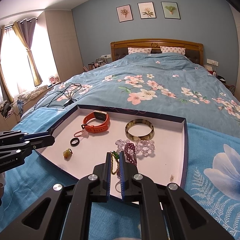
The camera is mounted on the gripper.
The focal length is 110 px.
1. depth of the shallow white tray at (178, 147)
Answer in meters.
~0.193 meters
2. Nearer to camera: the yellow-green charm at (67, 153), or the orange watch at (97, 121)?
the yellow-green charm
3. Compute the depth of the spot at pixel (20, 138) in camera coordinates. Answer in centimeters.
~13.6 centimeters
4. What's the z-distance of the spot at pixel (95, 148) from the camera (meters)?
~0.218 meters
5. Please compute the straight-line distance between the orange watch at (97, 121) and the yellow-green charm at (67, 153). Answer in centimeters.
~12.1 centimeters
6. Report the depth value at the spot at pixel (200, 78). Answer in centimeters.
~84.2 centimeters
